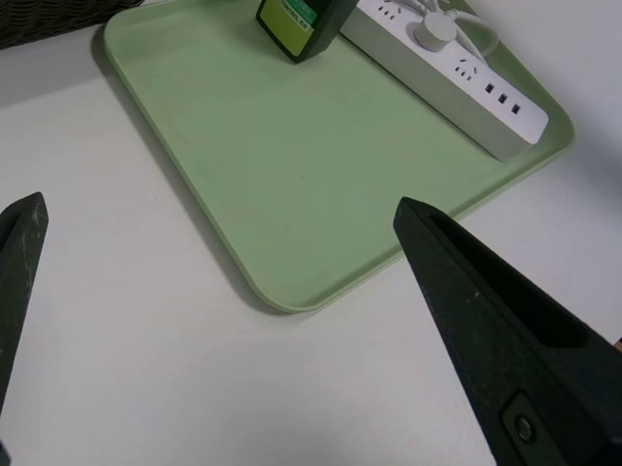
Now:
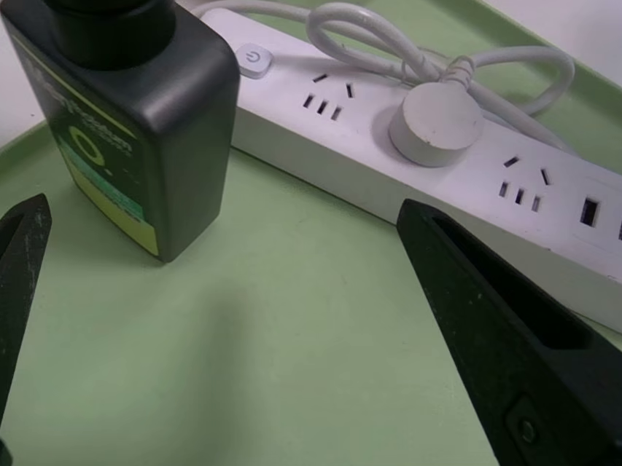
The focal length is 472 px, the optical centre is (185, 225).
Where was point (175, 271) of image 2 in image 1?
[299, 69]
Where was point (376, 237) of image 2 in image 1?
[392, 89]
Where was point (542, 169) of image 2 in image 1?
[475, 67]
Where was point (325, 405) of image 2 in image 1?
[361, 137]
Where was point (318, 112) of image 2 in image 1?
[384, 14]
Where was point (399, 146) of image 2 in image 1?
[417, 38]
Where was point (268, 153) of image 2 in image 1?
[352, 31]
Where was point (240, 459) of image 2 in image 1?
[322, 144]
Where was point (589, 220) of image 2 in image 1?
[489, 91]
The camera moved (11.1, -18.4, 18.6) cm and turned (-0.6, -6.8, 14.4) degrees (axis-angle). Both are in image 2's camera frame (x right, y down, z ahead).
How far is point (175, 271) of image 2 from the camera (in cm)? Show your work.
Same point in image 1: (299, 69)
Lens distortion: small
Without the rotation = (299, 69) rotated by (0.6, 6.8, -14.4) degrees = (315, 27)
Parallax in y = 27 - 271 = -244 px
Pixels from centre = 27 - 225 = -198 px
Depth = (focal length * move down - pixels from centre * move ahead) / parallax = (472 * (-18.4) - (-198) * 18.6) / (-244) = (-8684.8 - (-3682.8)) / (-244) = -5002 / (-244) = 20.5 cm
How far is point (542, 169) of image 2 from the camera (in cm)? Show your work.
Same point in image 1: (475, 67)
Lens distortion: small
Without the rotation = (475, 67) rotated by (0.6, 6.8, -14.4) degrees = (504, -32)
Parallax in y = -32 - 169 = -201 px
Pixels from centre = -32 - 225 = -257 px
Depth = (focal length * move down - pixels from centre * move ahead) / parallax = (472 * (-18.4) - (-257) * 18.6) / (-201) = (-8684.8 - (-4780.2)) / (-201) = -3904.6 / (-201) = 19.4 cm
